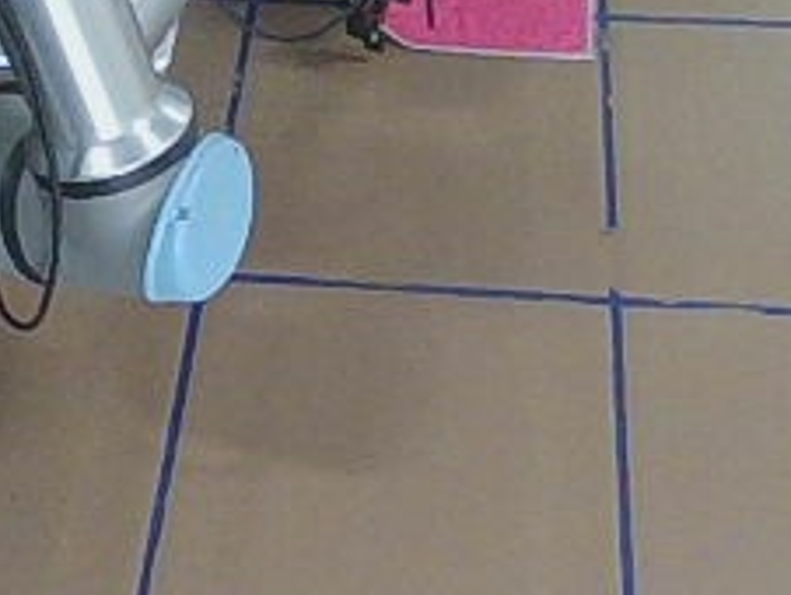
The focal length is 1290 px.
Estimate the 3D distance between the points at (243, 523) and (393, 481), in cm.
13.5
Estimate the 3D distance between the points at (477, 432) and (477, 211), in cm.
25.6
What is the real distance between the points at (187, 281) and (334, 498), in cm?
32.4
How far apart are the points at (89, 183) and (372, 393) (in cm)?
42.9
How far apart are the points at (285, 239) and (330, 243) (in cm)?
4.5
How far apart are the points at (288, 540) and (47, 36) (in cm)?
49.7
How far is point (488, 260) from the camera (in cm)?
126.7
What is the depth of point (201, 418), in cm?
116.3
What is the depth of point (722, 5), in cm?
148.1
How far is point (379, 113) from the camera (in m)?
1.38
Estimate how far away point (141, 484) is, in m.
1.12
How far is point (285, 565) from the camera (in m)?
1.08
